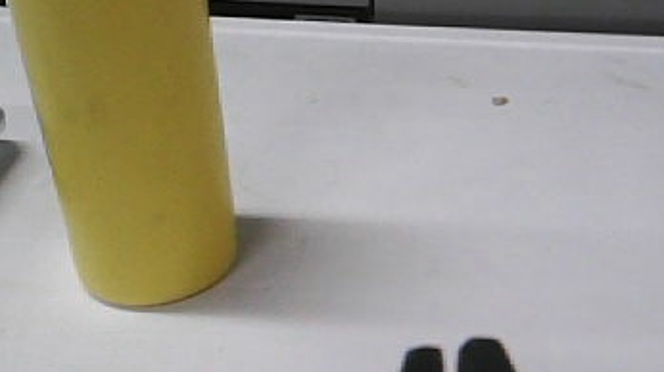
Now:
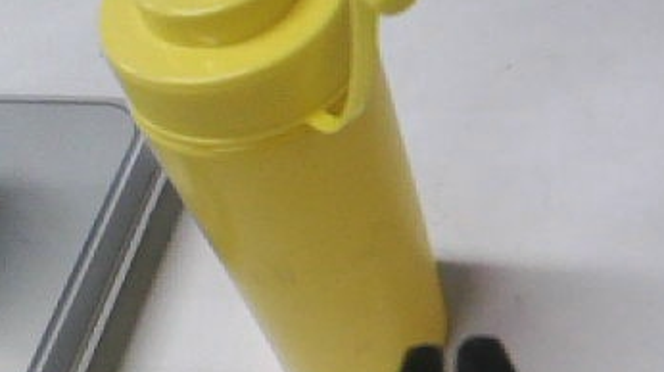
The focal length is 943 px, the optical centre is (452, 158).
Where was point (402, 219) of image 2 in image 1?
[203, 90]
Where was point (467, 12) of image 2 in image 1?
[285, 66]
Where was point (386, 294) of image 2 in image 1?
[184, 162]
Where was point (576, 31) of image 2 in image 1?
[375, 81]
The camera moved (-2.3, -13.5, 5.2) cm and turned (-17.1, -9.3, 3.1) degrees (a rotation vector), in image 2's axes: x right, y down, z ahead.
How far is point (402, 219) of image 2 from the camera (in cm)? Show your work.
In image 1: (203, 90)
Lens distortion: small
Corrected for the turn = (203, 90) rotated by (17.1, 9.3, -3.1) degrees = (340, -192)
Shift in y = -192 - 219 = -411 px
Pixels from centre = -192 - 158 = -350 px
Depth = (focal length * move down - pixels from centre * move ahead) / shift = (943 * (-13.5) - (-350) * 5.2) / (-411) = (-12730.5 - (-1820)) / (-411) = -10910.5 / (-411) = 26.5 cm
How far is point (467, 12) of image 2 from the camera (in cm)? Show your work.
In image 1: (285, 66)
Lens distortion: small
Corrected for the turn = (285, 66) rotated by (17.1, 9.3, -3.1) degrees = (421, -226)
Shift in y = -226 - 12 = -238 px
Pixels from centre = -226 - 158 = -384 px
Depth = (focal length * move down - pixels from centre * move ahead) / shift = (943 * (-13.5) - (-384) * 5.2) / (-238) = (-12730.5 - (-1996.8)) / (-238) = -10733.7 / (-238) = 45.1 cm
